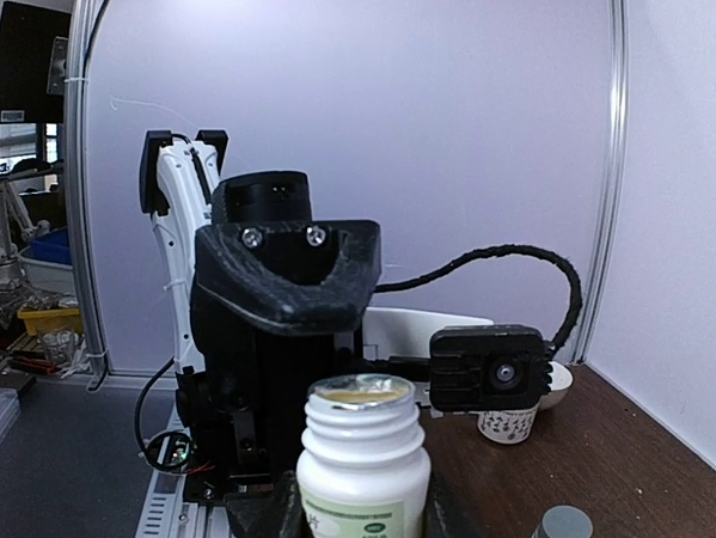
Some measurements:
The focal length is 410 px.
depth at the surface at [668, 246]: 610 millimeters
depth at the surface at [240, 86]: 570 millimeters
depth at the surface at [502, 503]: 436 millimeters
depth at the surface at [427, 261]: 718 millimeters
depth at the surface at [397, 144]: 646 millimeters
